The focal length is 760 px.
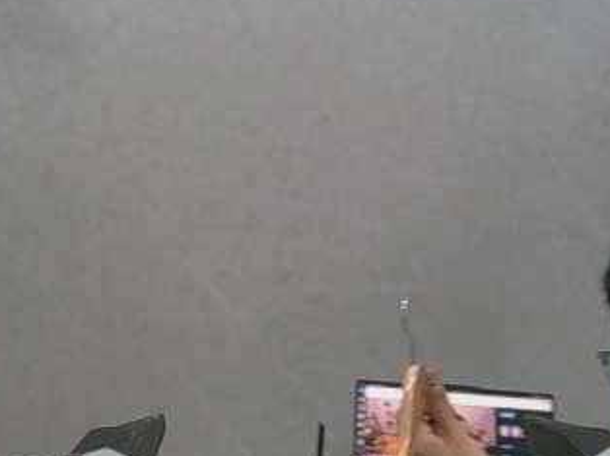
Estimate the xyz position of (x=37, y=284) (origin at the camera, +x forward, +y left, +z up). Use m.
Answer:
(1.444, 0.506, -0.108)

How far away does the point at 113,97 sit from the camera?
1.455 meters

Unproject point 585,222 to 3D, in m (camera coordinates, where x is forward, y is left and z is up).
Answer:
(1.480, -0.547, 0.011)

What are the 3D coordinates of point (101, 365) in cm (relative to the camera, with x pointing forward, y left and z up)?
(144.5, 38.6, -26.4)

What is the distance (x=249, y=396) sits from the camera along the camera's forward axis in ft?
4.771

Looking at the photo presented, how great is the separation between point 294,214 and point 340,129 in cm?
18.6

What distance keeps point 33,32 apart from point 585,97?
1.064 meters

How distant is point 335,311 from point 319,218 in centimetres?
18.2

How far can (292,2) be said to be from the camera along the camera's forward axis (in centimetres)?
146.9

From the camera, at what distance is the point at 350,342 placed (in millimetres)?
1463

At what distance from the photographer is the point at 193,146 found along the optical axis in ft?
4.785

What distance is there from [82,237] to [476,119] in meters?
0.788

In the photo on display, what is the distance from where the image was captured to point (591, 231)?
1480 mm

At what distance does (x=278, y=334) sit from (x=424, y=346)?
28.2 centimetres

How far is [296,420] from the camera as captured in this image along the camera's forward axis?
1.457 metres

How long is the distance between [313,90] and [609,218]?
0.626 m

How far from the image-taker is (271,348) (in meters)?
1.457

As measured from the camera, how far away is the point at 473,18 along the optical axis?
147.9 centimetres
